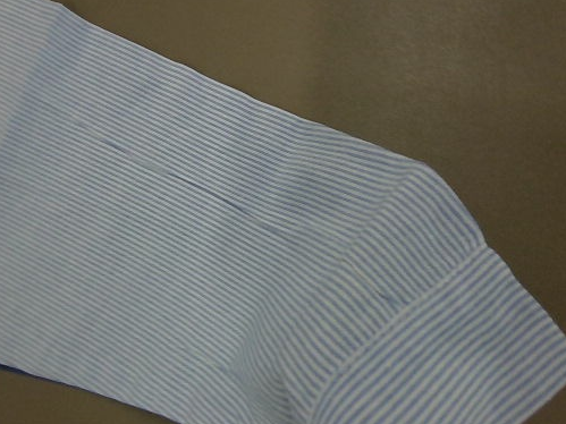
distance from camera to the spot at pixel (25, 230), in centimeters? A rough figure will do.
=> roughly 25 cm
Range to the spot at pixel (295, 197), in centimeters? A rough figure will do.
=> roughly 23 cm
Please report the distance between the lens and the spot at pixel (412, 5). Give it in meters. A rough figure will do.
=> roughly 0.24 m
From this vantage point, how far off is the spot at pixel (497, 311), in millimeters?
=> roughly 168 mm
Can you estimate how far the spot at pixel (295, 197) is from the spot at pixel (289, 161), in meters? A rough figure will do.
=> roughly 0.02 m
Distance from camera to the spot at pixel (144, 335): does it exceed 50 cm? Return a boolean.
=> false
